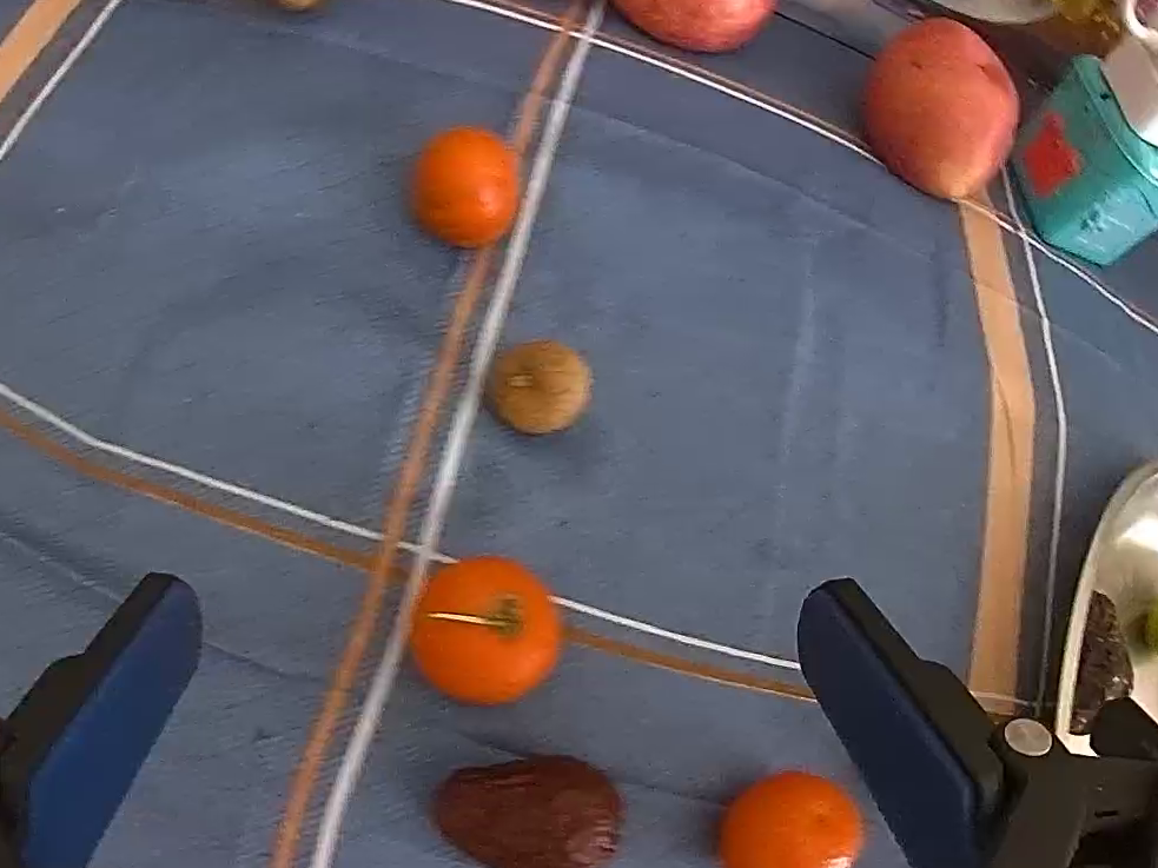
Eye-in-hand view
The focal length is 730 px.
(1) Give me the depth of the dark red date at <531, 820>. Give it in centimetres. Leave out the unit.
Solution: 14.3
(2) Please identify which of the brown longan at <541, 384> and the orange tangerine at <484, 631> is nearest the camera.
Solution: orange tangerine
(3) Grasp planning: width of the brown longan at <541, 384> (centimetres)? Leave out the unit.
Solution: 3.0
